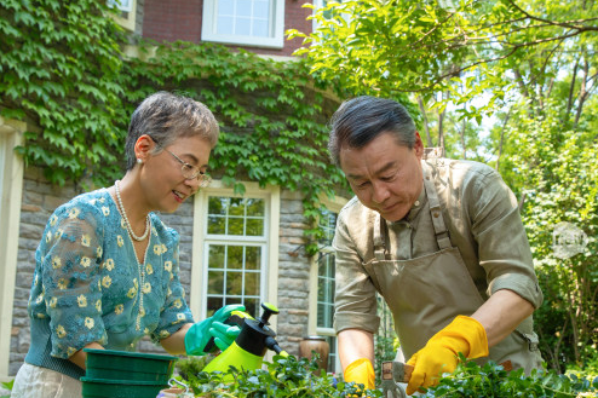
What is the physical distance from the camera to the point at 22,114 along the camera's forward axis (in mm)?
6987

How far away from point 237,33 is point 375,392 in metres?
8.21

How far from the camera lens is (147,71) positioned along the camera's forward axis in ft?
27.5

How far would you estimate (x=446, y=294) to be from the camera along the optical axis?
207 centimetres

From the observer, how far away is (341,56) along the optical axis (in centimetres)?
458

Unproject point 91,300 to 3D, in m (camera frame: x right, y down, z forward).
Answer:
(-0.49, 0.24, 1.71)

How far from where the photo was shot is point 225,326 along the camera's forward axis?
1.88 m

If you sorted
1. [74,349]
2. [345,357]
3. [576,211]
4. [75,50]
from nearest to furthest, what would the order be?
[74,349] < [345,357] < [75,50] < [576,211]

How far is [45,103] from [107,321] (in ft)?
19.2

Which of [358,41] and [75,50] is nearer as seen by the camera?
[358,41]

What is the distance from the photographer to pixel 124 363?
53.7 inches

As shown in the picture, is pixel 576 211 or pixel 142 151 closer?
pixel 142 151

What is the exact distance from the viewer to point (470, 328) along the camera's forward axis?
5.15 feet

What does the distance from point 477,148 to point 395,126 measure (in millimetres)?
17688

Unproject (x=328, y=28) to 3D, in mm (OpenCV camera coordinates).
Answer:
(195, -1097, 4673)

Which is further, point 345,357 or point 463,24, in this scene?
point 463,24

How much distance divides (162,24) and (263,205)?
2.49m

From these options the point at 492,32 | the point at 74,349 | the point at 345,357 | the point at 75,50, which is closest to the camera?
the point at 74,349

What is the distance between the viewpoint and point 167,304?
2.15m

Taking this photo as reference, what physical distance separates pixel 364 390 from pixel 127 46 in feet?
25.3

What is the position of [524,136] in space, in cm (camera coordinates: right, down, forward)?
(353, -98, 1106)

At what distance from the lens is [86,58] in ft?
24.9

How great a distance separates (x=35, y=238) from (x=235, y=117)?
263 cm
